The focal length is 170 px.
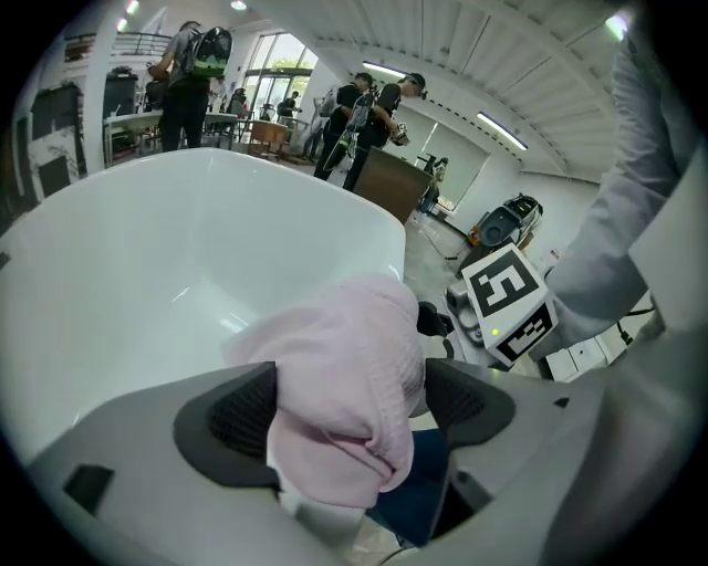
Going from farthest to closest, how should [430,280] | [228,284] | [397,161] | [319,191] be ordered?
[430,280] > [397,161] > [228,284] > [319,191]

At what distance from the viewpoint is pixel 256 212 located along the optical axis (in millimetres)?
427

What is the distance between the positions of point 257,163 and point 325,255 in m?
0.352

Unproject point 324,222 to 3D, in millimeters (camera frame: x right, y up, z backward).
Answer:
(-76, 154, -412)

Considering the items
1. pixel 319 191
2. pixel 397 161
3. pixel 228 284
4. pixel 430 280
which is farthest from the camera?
pixel 430 280

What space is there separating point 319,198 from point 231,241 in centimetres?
32.7

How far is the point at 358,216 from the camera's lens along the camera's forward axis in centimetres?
39.5

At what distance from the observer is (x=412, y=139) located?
146.21 inches

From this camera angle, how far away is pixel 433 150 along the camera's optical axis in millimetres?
3736

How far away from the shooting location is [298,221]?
41.9 centimetres

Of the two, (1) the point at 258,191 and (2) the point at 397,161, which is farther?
(2) the point at 397,161

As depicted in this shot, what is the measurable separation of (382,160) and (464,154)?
15.720 feet

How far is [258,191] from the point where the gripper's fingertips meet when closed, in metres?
0.518

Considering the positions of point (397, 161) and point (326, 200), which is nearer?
point (326, 200)

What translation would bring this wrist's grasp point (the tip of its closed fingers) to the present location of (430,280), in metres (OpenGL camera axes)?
(0.753, 0.079, -1.470)

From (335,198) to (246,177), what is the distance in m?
0.296

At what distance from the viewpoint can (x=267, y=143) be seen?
2.538m

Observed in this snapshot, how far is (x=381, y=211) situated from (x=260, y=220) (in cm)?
34.0

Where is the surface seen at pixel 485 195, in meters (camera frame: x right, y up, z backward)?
(3.806, 2.564, -3.817)

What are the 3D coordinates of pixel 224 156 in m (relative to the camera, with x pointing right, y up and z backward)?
(-0.427, 0.415, -0.385)

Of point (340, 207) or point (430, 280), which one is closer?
point (340, 207)

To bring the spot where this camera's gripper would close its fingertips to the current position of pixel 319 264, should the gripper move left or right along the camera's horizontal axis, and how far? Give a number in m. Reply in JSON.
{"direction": "left", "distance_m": 0.104}

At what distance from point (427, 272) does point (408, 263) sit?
0.240 m

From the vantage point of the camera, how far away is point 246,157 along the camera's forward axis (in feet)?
1.265

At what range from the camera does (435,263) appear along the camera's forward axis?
6.318ft

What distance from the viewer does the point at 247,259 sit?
476mm
